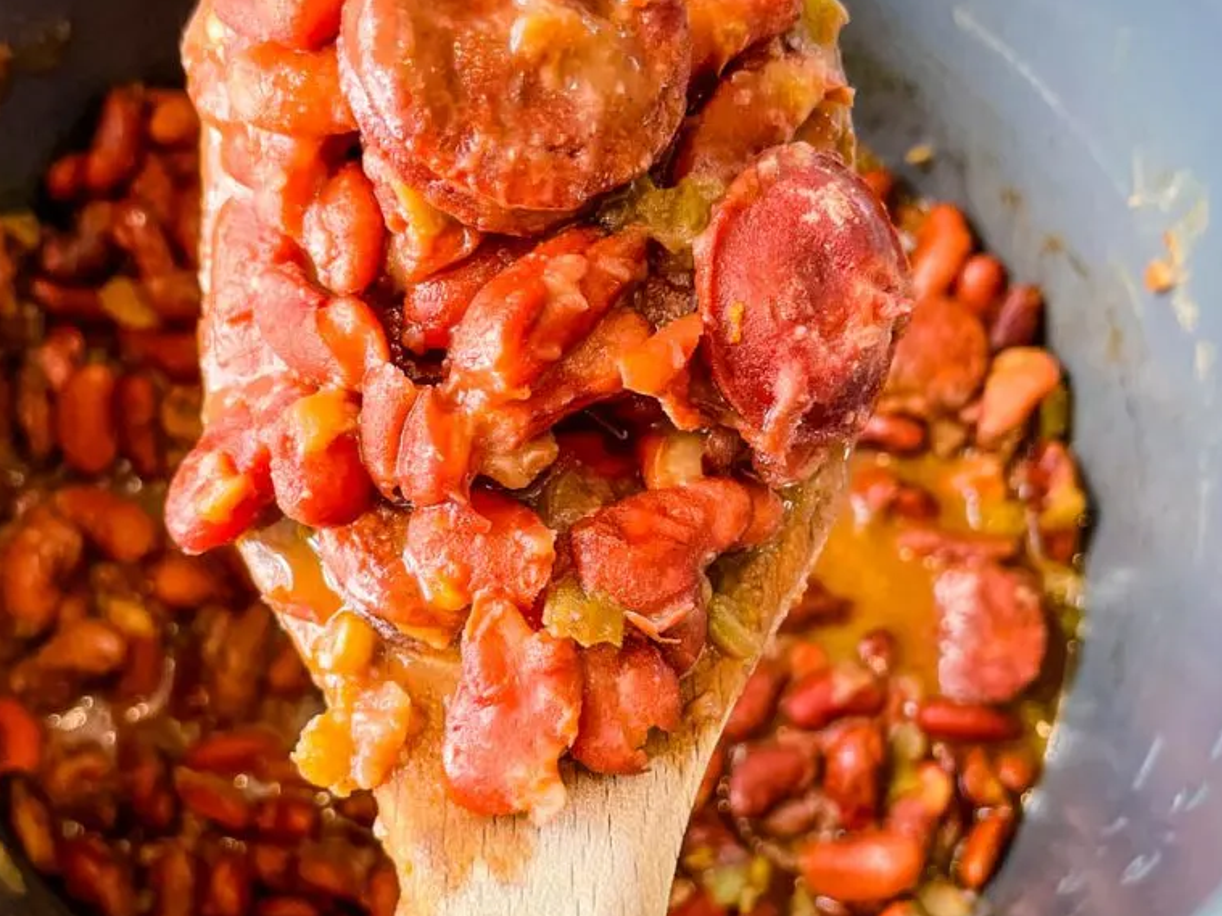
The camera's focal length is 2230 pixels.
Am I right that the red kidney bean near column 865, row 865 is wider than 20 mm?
No.
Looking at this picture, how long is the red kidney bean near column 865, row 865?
17 mm.
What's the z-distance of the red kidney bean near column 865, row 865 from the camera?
301 mm.
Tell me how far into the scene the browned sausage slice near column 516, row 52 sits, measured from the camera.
236 mm.
